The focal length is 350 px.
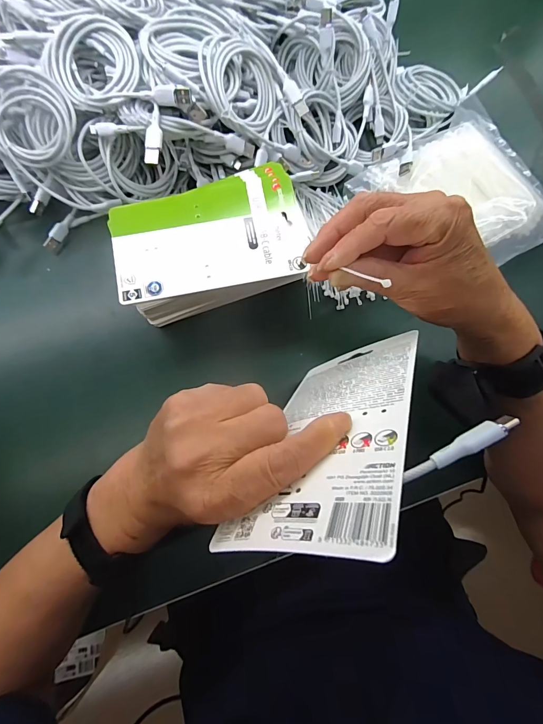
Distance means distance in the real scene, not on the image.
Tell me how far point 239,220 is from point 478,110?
330 mm

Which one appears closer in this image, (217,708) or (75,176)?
(75,176)

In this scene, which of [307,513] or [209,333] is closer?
[307,513]

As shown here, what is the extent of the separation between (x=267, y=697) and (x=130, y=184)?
25.05 inches

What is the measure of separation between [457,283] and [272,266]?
0.527 feet

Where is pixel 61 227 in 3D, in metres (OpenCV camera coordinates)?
(-0.235, -0.150, 0.382)

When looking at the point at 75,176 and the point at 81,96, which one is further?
the point at 75,176

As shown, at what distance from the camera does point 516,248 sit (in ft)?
1.275

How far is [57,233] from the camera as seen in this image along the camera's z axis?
381mm

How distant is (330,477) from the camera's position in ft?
0.563

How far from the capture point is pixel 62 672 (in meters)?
0.661

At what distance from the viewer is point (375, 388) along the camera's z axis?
21.8 centimetres

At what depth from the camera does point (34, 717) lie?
269mm

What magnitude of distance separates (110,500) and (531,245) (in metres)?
0.489

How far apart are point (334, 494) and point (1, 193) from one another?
0.429 meters

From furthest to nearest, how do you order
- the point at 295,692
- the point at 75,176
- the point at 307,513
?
the point at 295,692 > the point at 75,176 > the point at 307,513

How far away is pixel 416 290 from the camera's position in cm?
23.7

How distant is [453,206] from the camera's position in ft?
0.700

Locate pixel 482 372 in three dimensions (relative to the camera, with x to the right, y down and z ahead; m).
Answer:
(0.171, 0.008, 0.284)

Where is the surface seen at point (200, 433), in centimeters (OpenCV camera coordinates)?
(-3.9, 3.8, 18.8)

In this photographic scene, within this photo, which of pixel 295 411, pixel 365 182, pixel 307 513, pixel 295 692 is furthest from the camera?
pixel 295 692

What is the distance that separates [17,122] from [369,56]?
371mm

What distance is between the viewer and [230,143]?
1.111ft
